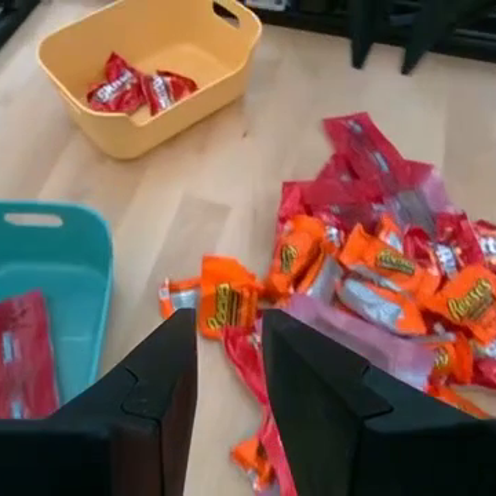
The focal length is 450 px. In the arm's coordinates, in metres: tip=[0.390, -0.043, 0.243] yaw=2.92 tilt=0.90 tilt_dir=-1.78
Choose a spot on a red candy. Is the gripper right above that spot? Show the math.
Red candy: at (116, 95)
Where the gripper would land: (218, 457)
Offset right in the picture ≈ -0.100 m
Offset up in the picture ≈ 0.357 m
Picture right, in the arm's axes = (cos(yaw), sin(yaw)) = (cos(2.92), sin(2.92)) = (-0.976, 0.220)
Picture up, in the arm's axes = (-sin(yaw), cos(yaw)) = (-0.220, -0.976)
Move = offset right · picture right + offset up · picture up = -0.100 · (-0.976, 0.220) + 0.357 · (-0.220, -0.976) = (0.019, -0.370) m
New position = tip + move = (0.390, -0.043) + (0.019, -0.370) = (0.409, -0.413) m
Length of the move = √(0.019² + (-0.370)²) = 0.370 m
Lined up (within 0.02 m)? 0.370 ≥ 0.02, so no
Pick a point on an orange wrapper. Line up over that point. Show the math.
Orange wrapper: at (477, 302)
Where the gripper would land: (218, 457)
Offset right in the picture ≈ 0.203 m
Offset up in the picture ≈ 0.103 m
Picture right, in the arm's axes = (cos(yaw), sin(yaw)) = (cos(2.92), sin(2.92)) = (-0.976, 0.220)
Picture up, in the arm's axes = (-sin(yaw), cos(yaw)) = (-0.220, -0.976)
Move = offset right · picture right + offset up · picture up = 0.203 · (-0.976, 0.220) + 0.103 · (-0.220, -0.976) = (-0.221, -0.056) m
New position = tip + move = (0.390, -0.043) + (-0.221, -0.056) = (0.169, -0.099) m
Length of the move = √((-0.221)² + (-0.056)²) = 0.228 m
Lined up already (within 0.02 m)? 0.228 ≥ 0.02, so no
